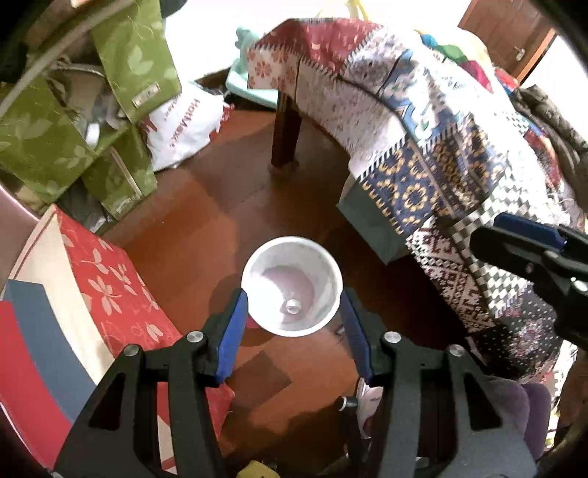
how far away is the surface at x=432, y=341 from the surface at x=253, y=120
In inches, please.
approx. 40.0 inches
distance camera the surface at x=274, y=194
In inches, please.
approx. 26.7 inches
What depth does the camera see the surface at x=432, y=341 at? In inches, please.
approx. 22.8 inches
